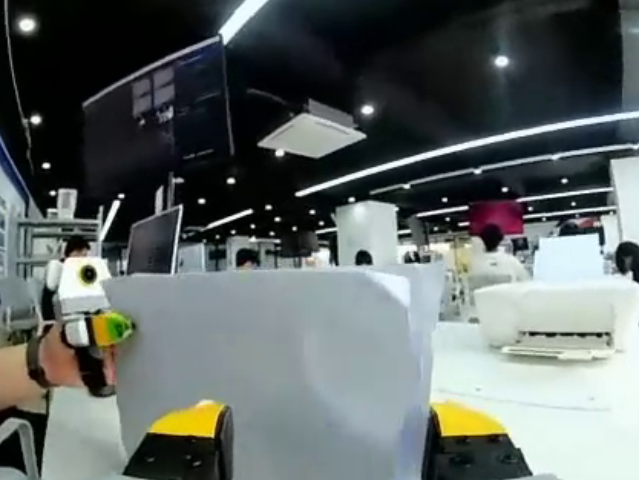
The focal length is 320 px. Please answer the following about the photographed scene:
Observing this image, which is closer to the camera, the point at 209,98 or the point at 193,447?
the point at 193,447

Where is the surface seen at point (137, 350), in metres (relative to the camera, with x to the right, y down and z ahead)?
(-0.148, 0.086, 0.219)

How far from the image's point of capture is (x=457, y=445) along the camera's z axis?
0.215 feet

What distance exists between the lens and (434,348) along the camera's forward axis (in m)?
0.735

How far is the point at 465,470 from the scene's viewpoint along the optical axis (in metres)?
0.055

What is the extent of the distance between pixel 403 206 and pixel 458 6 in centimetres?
419.4

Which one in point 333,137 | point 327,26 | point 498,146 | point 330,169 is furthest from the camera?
point 330,169

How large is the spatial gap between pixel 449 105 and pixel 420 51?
99.7cm

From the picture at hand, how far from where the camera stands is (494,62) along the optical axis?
2.381 metres

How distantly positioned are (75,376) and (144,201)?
18.314 feet

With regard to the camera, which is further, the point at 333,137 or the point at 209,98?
the point at 333,137

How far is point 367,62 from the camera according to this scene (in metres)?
2.623

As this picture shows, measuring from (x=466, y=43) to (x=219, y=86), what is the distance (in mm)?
2512

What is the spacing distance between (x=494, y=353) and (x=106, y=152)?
4.027 feet

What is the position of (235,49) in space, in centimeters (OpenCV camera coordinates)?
(-72.4, -164.6, 236.7)

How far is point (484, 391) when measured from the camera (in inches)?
16.80

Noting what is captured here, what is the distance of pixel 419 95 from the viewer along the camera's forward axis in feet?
10.204

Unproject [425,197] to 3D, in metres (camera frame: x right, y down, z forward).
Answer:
(1.919, -0.801, 5.643)

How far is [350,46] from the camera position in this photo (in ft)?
7.955

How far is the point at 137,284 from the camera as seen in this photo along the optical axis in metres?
0.221

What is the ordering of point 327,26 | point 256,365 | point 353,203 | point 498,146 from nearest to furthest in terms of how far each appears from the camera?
point 256,365, point 327,26, point 498,146, point 353,203

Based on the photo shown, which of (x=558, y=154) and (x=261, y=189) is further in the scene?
(x=261, y=189)

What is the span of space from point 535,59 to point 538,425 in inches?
128.16
